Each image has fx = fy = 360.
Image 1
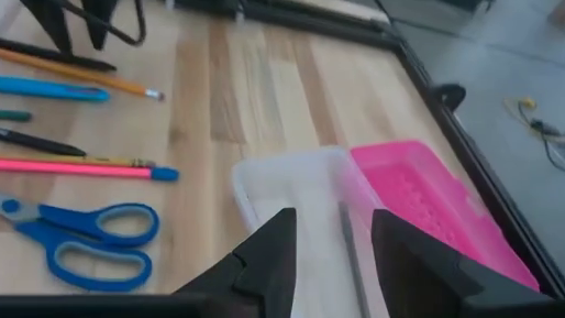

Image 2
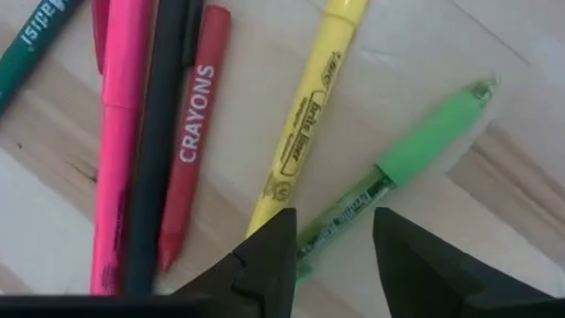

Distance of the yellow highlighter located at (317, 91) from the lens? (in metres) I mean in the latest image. ~0.110 m
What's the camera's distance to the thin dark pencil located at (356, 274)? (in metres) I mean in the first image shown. ~0.330 m
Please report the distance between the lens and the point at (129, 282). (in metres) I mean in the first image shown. ~0.263 m
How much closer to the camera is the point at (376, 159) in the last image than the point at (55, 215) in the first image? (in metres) 0.169 m
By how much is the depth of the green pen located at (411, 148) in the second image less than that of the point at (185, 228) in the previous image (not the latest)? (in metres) 0.208 m
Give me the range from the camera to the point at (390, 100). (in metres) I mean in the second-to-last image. ~0.564 m
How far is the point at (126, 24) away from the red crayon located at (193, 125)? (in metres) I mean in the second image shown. ~0.037 m
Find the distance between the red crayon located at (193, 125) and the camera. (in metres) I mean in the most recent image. ~0.116 m
